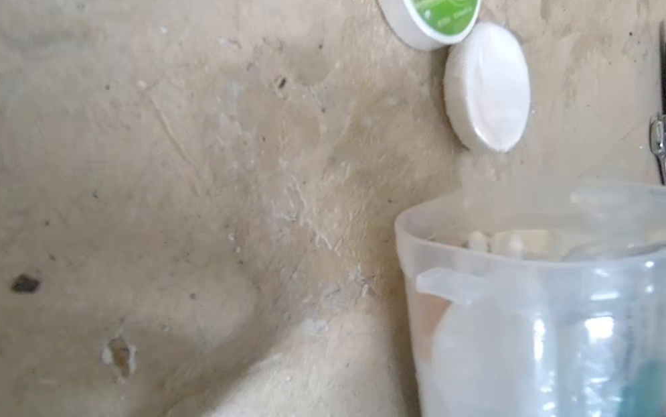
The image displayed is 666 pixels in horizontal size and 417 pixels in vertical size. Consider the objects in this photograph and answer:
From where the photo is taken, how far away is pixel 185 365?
11.2 centimetres

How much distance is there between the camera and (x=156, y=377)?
0.354ft

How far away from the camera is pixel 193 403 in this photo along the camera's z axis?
0.113 m

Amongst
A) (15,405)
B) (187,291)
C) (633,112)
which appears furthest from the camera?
(633,112)

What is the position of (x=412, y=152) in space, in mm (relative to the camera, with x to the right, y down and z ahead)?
(29, -18, 161)

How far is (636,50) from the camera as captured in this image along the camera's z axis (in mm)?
285

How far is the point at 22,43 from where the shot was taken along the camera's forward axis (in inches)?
3.74

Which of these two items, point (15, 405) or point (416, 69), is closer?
point (15, 405)

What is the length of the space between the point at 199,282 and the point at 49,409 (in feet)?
0.127

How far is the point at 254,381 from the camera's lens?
123mm

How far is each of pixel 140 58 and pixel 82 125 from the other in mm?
19

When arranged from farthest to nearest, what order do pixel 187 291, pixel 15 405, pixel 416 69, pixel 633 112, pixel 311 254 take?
pixel 633 112 > pixel 416 69 > pixel 311 254 > pixel 187 291 > pixel 15 405

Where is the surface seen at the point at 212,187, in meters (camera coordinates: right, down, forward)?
(-0.030, -0.005, 0.117)

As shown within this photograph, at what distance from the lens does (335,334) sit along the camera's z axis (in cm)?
13.9

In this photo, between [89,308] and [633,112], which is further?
[633,112]

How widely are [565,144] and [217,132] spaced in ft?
0.612

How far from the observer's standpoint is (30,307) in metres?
0.094

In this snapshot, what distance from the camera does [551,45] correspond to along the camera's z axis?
21.9 cm

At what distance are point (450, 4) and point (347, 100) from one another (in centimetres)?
5.1

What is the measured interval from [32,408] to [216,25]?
9.1 cm

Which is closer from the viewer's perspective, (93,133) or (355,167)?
(93,133)

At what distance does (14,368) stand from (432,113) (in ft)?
0.463

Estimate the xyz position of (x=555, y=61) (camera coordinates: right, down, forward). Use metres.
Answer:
(0.111, -0.068, 0.222)
